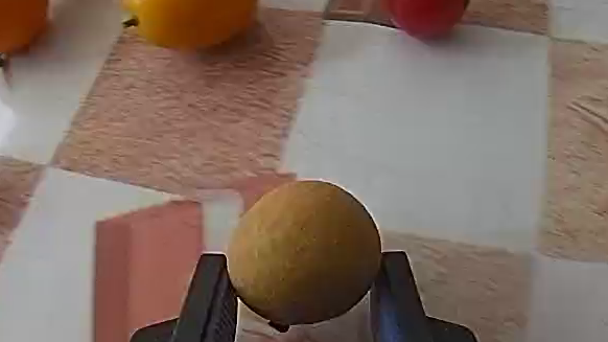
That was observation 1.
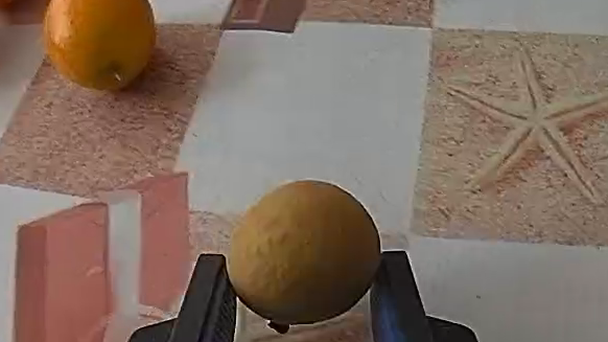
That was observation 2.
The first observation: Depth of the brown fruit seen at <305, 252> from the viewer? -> ~0.10 meters.
